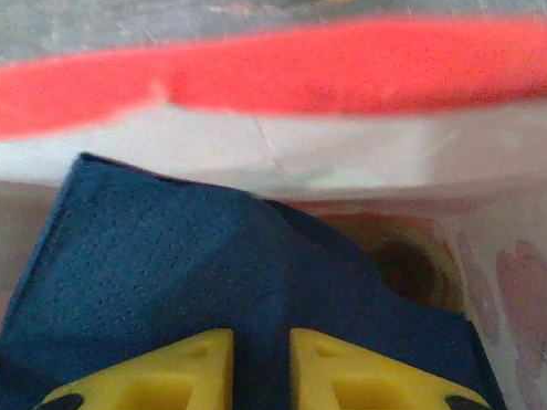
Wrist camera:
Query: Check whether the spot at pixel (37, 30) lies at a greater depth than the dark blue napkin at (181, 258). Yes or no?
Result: Yes.
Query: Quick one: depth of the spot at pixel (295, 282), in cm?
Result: The depth is 10.3 cm.
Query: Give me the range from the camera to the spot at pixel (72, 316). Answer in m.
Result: Close to 0.086 m.
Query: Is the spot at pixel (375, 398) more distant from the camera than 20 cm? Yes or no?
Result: No.
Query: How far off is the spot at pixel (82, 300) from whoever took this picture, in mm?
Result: Looks like 87 mm.
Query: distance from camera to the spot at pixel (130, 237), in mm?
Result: Looks like 89 mm.
